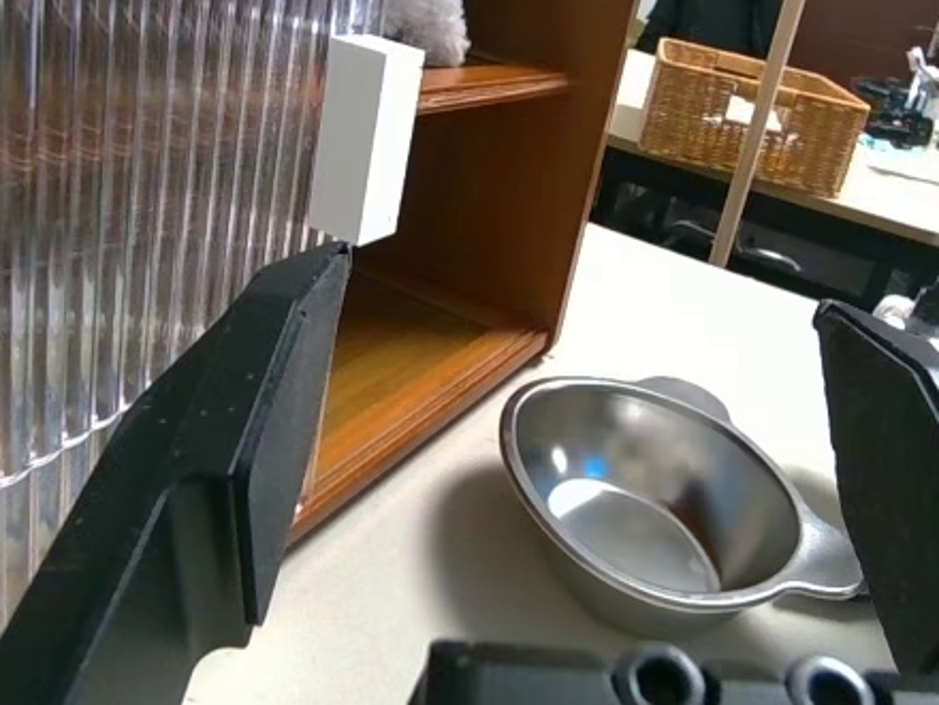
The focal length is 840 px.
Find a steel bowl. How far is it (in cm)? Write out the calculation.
Pixel: (677, 528)
Edge pixels: (529, 384), (750, 605)
Apparent span = sqrt((750 - 529)^2 + (605 - 384)^2) = 313 px
Actual span: about 13.3 cm
Distance from the camera = focal length * actual span / apparent span = 840 * 13.3 / 313 = 35.7 cm
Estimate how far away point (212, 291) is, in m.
0.224
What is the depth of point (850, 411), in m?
0.101
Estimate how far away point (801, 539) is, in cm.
33.9
